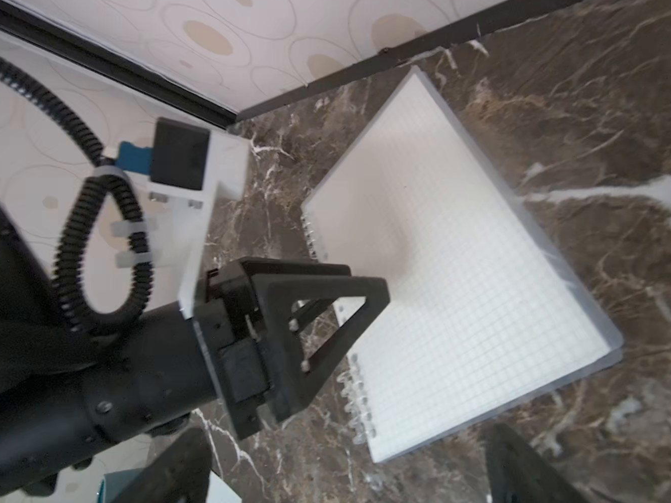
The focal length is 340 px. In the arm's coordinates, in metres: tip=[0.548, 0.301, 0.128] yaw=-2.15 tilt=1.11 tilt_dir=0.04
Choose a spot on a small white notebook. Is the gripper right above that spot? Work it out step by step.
Small white notebook: at (494, 328)
Spot straight below the gripper: (519, 421)
Error right in the image ≈ -0.005 m
Error up in the image ≈ 0.041 m
Image right, in the arm's axes = (cos(yaw), sin(yaw)) = (cos(-2.15), sin(-2.15)) = (-0.547, -0.837)
Image up, in the arm's axes = (-sin(yaw), cos(yaw)) = (0.837, -0.547)
Move = error right * image right + error up * image up = -0.005 * (-0.547, -0.837) + 0.041 * (0.837, -0.547) = (0.037, -0.018) m
Target = tip + move = (0.548, 0.301) + (0.037, -0.018) = (0.585, 0.283) m
Length of the move = sqrt(0.037^2 + (-0.018)^2) = 0.041 m
Lined up (within 0.02 m)? 0.041 >= 0.02, so no
